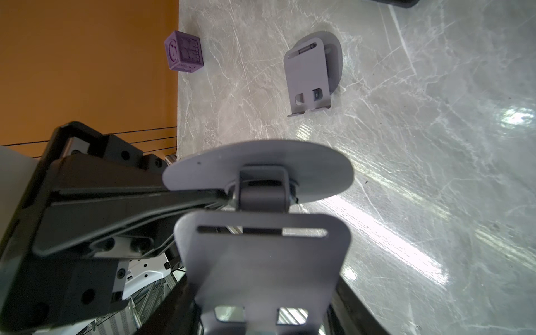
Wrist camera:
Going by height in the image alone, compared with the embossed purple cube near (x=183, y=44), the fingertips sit lower.
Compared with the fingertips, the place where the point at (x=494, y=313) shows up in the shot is lower.
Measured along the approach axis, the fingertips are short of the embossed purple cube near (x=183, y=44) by 0.382 m.
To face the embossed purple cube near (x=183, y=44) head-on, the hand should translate 0.166 m left and 0.119 m up.
